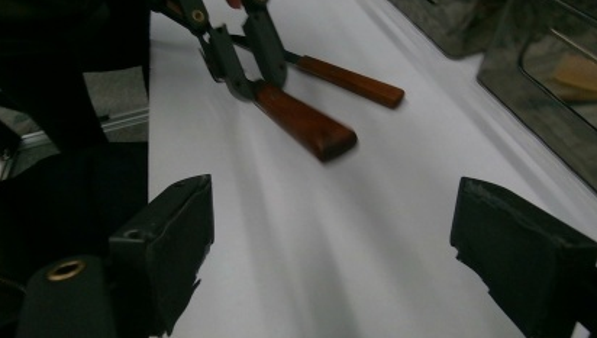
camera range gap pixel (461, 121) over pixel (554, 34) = 5 centimetres
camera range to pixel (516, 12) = 20 centimetres
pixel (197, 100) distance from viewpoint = 27 centimetres
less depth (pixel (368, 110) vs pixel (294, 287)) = Pixel (294, 287)
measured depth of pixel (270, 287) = 17 centimetres
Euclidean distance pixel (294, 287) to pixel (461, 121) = 17 centimetres
